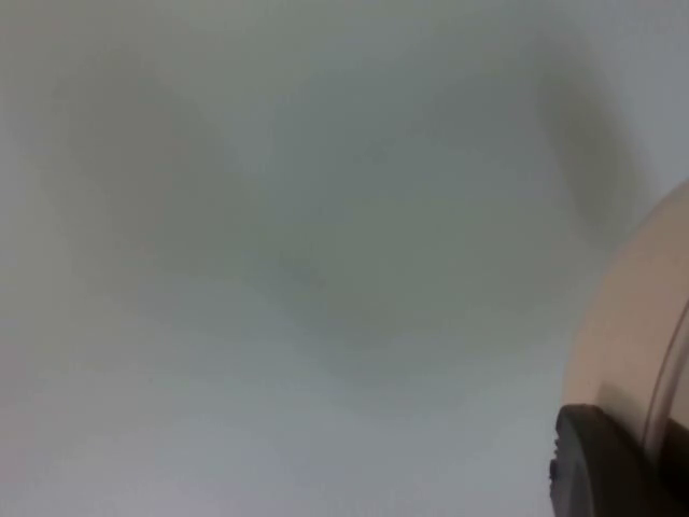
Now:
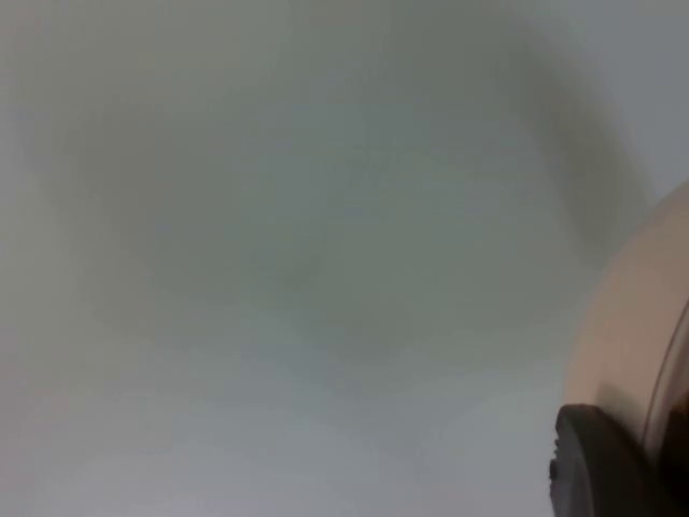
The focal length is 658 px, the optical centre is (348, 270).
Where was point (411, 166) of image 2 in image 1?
[412, 114]
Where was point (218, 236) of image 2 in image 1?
[216, 186]
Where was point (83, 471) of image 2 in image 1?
[85, 419]
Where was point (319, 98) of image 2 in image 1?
[317, 44]
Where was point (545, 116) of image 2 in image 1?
[547, 63]
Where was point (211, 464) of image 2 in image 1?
[212, 413]
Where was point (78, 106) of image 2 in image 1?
[72, 52]
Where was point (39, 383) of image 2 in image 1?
[39, 333]
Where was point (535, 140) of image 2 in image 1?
[537, 87]
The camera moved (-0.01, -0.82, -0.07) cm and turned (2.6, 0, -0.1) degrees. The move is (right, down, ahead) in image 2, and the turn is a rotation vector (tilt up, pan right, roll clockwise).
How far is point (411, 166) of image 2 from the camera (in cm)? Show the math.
In image 1: (412, 114)
Lens distortion: small
Without the rotation = (412, 114) rotated by (-2.6, 0, 0.1) degrees = (412, 145)
Parallax in y = 145 - 166 = -21 px
Pixels from centre = 145 - 270 = -125 px
Depth = (focal length · move down - pixels from centre · move ahead) / parallax = (658 · (-0.82) - (-125) · (-0.07)) / (-21) = (-539.56 - 8.75) / (-21) = -548.31 / (-21) = 26.1 cm
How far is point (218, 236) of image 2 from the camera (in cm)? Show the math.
In image 1: (216, 186)
Lens distortion: small
Without the rotation = (216, 186) rotated by (-2.6, 0, 0.1) degrees = (217, 216)
Parallax in y = 216 - 236 = -20 px
Pixels from centre = 216 - 270 = -54 px
Depth = (focal length · move down - pixels from centre · move ahead) / parallax = (658 · (-0.82) - (-54) · (-0.07)) / (-20) = (-539.56 - 3.78) / (-20) = -543.34 / (-20) = 27.2 cm
